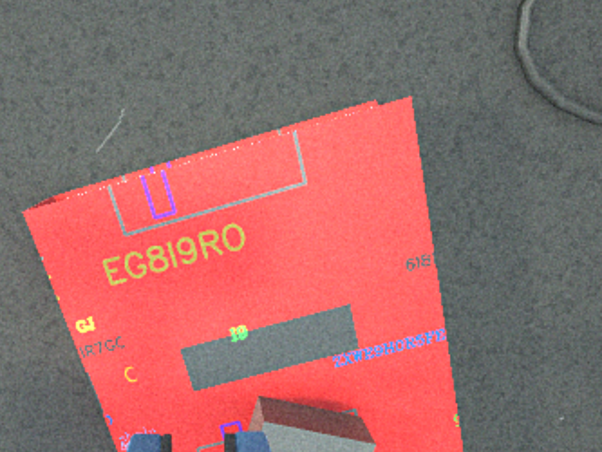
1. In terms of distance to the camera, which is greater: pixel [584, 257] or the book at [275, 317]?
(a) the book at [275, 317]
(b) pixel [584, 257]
b
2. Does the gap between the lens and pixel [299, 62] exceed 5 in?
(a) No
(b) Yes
b
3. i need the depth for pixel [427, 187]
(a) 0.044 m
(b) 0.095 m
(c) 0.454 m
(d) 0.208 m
d
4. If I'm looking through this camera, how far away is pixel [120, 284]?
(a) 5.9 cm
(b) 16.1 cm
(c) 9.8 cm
b
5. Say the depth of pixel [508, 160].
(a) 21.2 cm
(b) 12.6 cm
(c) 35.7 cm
a
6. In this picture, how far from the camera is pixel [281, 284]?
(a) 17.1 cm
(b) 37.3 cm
a
